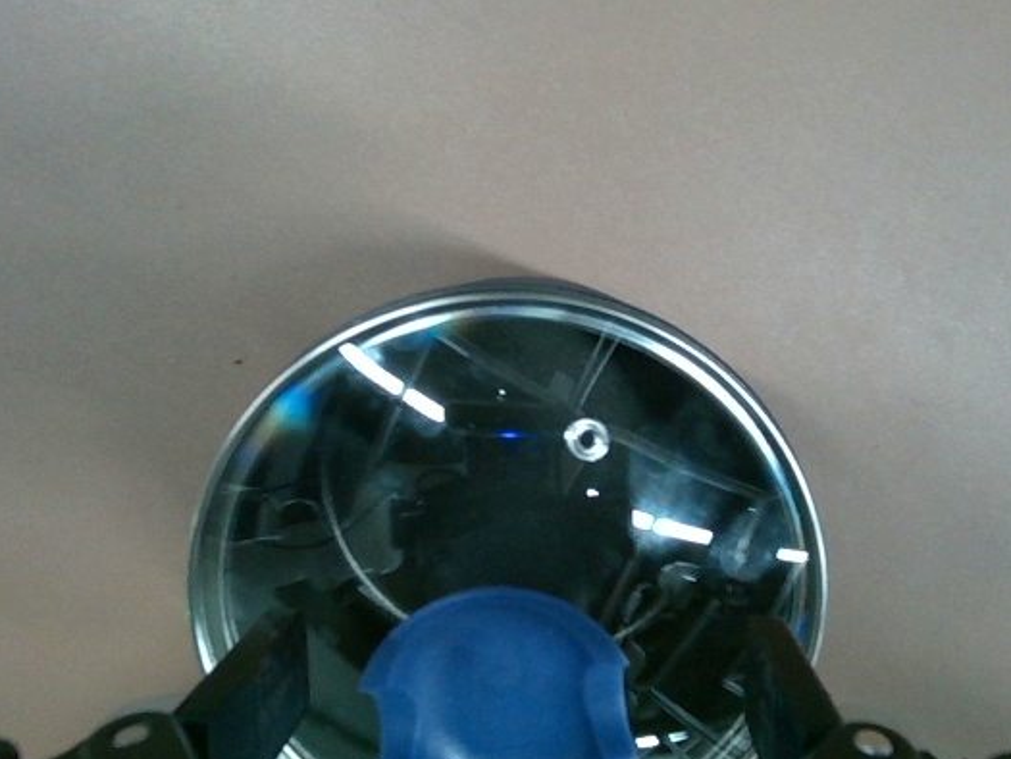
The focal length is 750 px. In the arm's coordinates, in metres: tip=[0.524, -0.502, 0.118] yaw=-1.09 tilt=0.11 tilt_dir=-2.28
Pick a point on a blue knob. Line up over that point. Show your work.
Blue knob: at (501, 704)
Going straight down, the gripper lands at: (527, 658)
Gap right in the image ≈ -0.005 m
Gap up in the image ≈ -0.006 m
Image right, in the arm's axes = (cos(yaw), sin(yaw)) = (cos(-1.09), sin(-1.09)) = (0.462, -0.887)
Image up, in the arm's axes = (-sin(yaw), cos(yaw)) = (0.887, 0.462)
Move = gap right × image right + gap up × image up = -0.005 × (0.462, -0.887) + (-0.006) × (0.887, 0.462) = (-0.008, 0.002) m
New position = tip + move = (0.524, -0.502) + (-0.008, 0.002) = (0.516, -0.500) m
Length of the move = √((-0.008)² + 0.002²) = 0.008 m
Lined up to begin with (within 0.02 m)? 0.008 < 0.02, so yes
